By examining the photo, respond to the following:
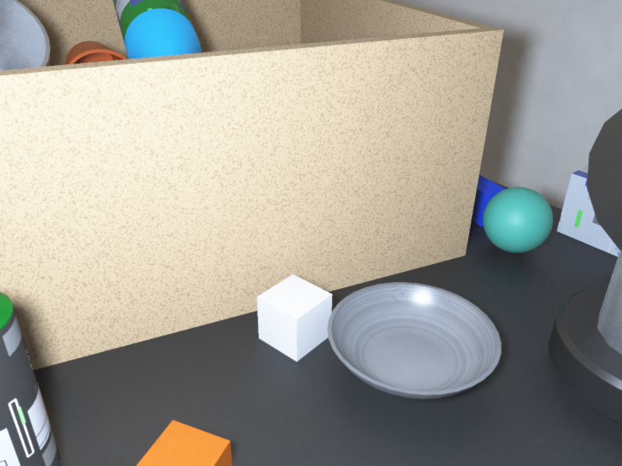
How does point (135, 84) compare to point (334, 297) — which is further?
point (334, 297)

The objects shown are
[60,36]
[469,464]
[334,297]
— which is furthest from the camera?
[60,36]

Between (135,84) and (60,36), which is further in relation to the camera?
(60,36)

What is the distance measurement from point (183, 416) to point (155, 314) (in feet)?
0.31

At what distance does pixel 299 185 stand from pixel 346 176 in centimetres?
4.2

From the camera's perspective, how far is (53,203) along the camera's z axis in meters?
0.38

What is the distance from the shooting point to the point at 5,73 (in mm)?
341

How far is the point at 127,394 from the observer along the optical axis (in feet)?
1.36

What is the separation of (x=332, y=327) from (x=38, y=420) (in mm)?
208

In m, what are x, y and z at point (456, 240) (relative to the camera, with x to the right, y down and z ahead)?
(0.144, 0.007, 0.568)

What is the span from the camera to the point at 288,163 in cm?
44.6

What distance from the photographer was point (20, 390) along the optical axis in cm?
29.8

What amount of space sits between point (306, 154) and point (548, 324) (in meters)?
0.25

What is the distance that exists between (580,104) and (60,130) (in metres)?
0.77

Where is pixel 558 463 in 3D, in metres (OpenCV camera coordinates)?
(0.159, 0.148, 0.368)

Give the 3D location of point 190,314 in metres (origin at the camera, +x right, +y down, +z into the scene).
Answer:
(-0.099, 0.067, 0.474)

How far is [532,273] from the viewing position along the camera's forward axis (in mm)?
556

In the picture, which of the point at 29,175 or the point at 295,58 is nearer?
the point at 29,175

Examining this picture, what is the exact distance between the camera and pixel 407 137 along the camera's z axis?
0.48m

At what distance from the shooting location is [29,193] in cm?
37.4

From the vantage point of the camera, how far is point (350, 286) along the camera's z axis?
21.03 inches

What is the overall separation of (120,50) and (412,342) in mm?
519

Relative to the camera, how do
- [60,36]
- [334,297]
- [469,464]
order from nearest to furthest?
[469,464] → [334,297] → [60,36]
